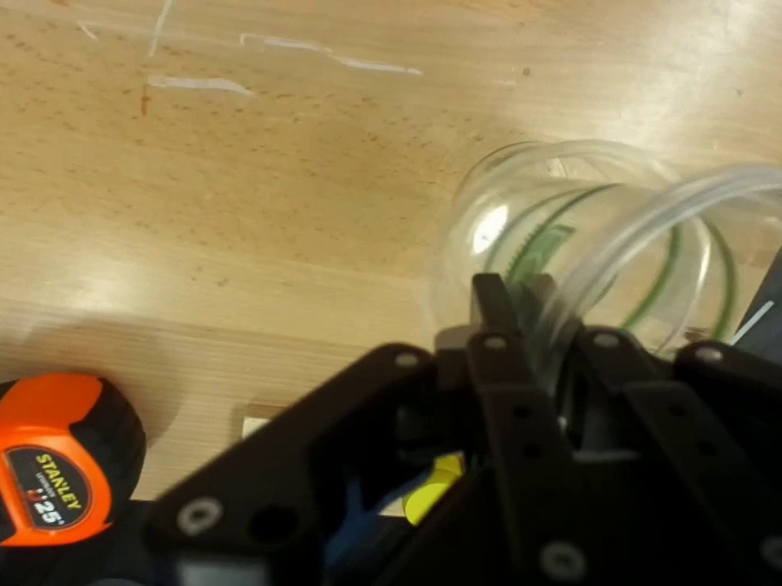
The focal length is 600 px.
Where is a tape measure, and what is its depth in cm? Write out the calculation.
Position in the image: (38, 442)
Edge pixels: (21, 379), (59, 544)
Span in pixels = sqrt((59 - 21)^2 + (544 - 379)^2) = 169 px
Actual span ≈ 7.9 cm
Depth = focal length * actual span / span in pixels = 600 * 7.9 / 169 = 28.0 cm
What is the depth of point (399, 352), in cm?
12.0
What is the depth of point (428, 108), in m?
0.272
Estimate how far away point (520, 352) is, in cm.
12.4
